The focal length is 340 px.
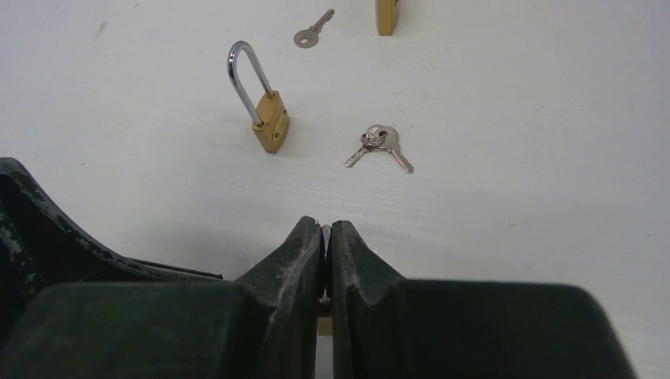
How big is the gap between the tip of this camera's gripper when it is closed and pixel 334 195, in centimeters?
5.1

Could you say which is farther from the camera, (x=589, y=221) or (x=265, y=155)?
(x=265, y=155)

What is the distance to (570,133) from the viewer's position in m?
0.192

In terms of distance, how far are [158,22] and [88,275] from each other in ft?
0.912

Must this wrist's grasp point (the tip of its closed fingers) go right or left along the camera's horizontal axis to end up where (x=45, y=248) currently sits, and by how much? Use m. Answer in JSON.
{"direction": "left", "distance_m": 0.068}

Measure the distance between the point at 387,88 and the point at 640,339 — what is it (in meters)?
0.182

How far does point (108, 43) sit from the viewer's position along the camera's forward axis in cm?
29.3

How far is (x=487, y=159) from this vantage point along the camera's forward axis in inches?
7.61

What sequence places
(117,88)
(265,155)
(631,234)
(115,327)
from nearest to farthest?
(115,327) → (631,234) → (265,155) → (117,88)

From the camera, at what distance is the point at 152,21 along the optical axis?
297mm

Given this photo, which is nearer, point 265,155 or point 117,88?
point 265,155

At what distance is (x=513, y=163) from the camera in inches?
7.47

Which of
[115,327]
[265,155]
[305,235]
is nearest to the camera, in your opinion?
[115,327]

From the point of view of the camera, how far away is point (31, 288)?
0.082m

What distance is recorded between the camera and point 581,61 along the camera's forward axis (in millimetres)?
212

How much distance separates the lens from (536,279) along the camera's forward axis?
0.533ft

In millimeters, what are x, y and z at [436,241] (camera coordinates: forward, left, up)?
(178, -54, -28)

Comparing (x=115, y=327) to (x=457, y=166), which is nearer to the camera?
(x=115, y=327)

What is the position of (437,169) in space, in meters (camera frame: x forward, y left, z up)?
(0.195, -0.060, 0.011)

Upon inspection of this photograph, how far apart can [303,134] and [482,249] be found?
0.124 meters

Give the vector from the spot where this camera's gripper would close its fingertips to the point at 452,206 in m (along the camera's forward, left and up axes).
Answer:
(0.035, -0.067, 0.008)

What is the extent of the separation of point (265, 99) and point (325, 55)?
0.069 meters

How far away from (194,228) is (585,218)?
0.213 m

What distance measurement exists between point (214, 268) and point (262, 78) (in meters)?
0.109

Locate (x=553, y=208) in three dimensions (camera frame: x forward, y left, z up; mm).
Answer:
(176, -115, -11)

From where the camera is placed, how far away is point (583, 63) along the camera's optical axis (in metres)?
0.211

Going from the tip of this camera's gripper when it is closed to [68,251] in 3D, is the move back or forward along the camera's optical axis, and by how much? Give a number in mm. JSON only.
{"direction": "back", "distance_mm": 63}
